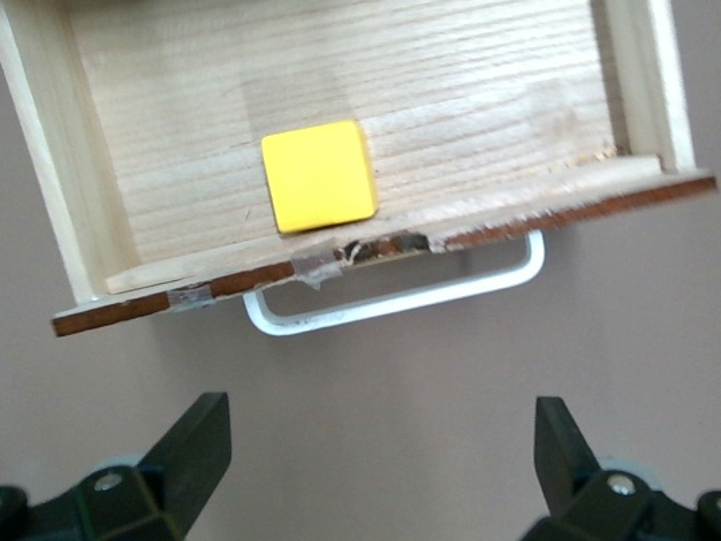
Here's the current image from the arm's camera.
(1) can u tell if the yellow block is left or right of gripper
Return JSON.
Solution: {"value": "left"}
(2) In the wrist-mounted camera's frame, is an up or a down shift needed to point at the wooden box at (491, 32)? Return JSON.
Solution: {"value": "up"}
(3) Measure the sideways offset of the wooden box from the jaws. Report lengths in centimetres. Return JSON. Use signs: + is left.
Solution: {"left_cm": -5}
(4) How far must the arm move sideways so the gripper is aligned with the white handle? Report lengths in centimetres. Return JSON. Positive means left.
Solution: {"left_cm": 7}
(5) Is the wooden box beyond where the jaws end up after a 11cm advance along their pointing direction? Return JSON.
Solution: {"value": true}
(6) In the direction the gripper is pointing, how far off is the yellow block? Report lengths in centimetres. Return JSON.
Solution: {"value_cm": 11}
